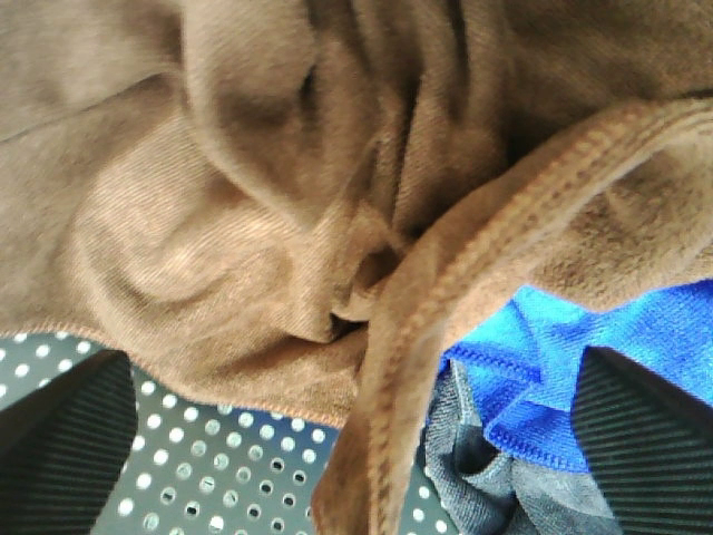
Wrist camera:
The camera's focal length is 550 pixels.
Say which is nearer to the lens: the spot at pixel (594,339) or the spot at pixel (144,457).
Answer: the spot at pixel (594,339)
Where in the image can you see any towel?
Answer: (224,223)
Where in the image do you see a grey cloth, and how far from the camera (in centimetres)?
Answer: (479,490), 23cm
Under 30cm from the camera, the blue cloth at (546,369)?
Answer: yes
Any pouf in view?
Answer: no
